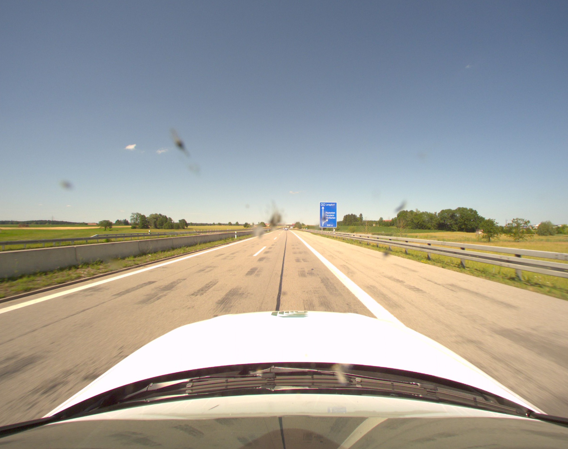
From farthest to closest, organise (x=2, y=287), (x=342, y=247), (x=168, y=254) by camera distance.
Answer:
(x=342, y=247), (x=168, y=254), (x=2, y=287)

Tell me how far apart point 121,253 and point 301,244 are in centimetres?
1375

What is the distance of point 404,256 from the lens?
11048 millimetres

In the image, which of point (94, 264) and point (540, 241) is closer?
point (94, 264)

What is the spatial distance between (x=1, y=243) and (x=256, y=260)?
20.1m

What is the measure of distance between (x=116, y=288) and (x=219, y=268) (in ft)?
11.2

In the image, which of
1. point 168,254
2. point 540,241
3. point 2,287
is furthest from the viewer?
point 540,241

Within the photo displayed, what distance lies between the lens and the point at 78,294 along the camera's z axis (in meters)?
5.61

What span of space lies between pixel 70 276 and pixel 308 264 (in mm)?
8180

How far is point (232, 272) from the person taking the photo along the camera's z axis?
7989 mm

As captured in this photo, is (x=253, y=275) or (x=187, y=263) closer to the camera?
(x=253, y=275)

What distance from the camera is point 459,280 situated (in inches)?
241

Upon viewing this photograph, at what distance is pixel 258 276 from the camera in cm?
718

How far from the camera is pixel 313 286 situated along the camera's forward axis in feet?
19.1

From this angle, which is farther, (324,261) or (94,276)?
(324,261)

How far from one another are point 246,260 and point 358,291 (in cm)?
655

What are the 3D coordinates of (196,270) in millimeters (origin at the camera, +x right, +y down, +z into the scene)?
(-3322, 1738, 8564)

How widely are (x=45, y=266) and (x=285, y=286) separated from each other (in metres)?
8.00

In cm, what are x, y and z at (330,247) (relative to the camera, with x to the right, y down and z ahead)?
(348, 174, 1666)

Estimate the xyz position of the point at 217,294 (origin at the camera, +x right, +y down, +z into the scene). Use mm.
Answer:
(-1543, 1622, 5246)

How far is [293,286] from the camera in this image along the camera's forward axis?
19.4 ft

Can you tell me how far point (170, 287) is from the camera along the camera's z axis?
241 inches

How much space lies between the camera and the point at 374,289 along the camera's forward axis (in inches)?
215
